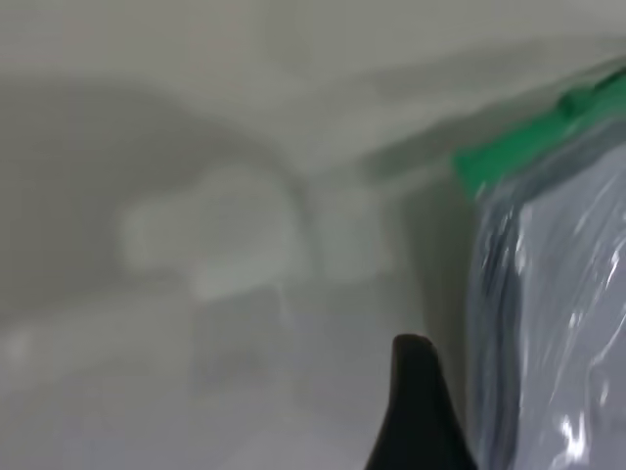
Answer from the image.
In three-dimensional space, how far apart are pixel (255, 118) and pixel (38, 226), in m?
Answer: It's about 0.066 m.
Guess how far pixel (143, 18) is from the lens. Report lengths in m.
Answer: 0.162 m, roughly.
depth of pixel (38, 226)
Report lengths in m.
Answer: Looks like 0.150 m.
